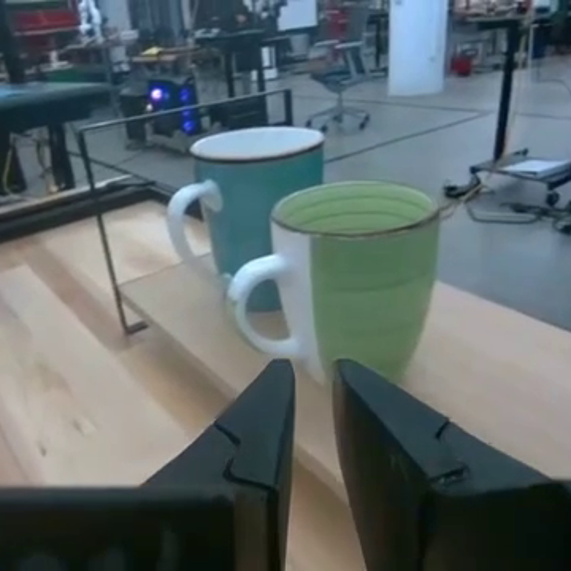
Tallying items from right to left across the image, does the teal mug @ (257, 164) get tallied before the light green mug @ (349, 267)? Format: JSON -> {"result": "no"}
Sorting the light green mug @ (349, 267) and the teal mug @ (257, 164) by pixel x in ascending order, which comes first, the light green mug @ (349, 267) or the teal mug @ (257, 164)? Format: JSON -> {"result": "the teal mug"}
Sweeping your gaze down the frame from its upper edge, which would you notice first, the teal mug @ (257, 164) or the light green mug @ (349, 267)? Format: JSON -> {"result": "the teal mug"}
Would a line sliding down from the top of the photo reach the teal mug @ (257, 164) before the light green mug @ (349, 267)? Format: JSON -> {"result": "yes"}
